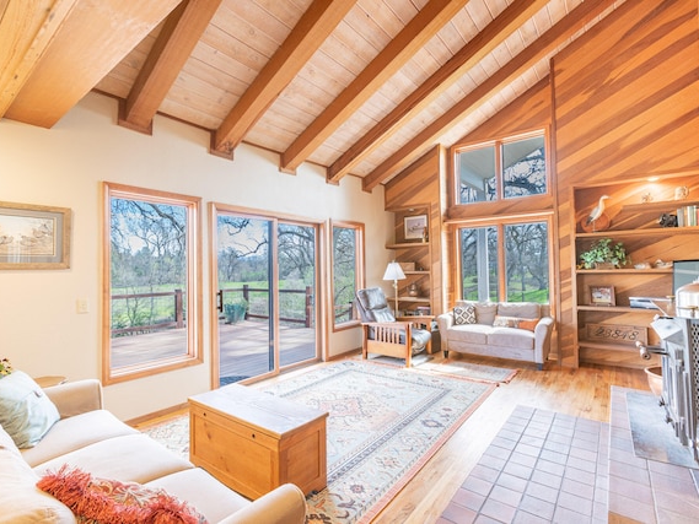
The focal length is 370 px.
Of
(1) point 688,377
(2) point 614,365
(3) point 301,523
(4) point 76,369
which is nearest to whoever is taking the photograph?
(3) point 301,523

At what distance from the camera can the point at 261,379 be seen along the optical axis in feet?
14.1

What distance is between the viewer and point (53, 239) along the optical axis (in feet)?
9.23

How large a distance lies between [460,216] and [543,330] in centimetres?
221

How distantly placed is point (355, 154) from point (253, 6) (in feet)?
7.94

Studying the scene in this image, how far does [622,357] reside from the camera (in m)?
4.79

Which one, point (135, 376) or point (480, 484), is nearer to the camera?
point (480, 484)

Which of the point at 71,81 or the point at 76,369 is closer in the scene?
the point at 71,81

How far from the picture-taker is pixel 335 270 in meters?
5.60

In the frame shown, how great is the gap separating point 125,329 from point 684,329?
4.18 meters

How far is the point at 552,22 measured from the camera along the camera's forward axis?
431cm

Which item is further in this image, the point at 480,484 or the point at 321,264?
the point at 321,264

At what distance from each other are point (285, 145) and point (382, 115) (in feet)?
4.26

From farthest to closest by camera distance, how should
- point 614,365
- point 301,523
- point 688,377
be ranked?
point 614,365 > point 688,377 > point 301,523

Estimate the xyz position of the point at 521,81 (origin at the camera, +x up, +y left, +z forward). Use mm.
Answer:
(2498, -2379, 5162)

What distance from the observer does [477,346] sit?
5.02m

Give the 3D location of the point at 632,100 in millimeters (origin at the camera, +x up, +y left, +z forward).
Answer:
(1950, -3397, 4502)

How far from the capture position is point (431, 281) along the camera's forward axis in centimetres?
602

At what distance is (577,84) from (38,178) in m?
5.94

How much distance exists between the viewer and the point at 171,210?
3663mm

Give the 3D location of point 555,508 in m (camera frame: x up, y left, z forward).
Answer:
(-1.34, -1.12, 2.03)

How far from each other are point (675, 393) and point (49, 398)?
156 inches

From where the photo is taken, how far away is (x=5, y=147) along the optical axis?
2.61 m
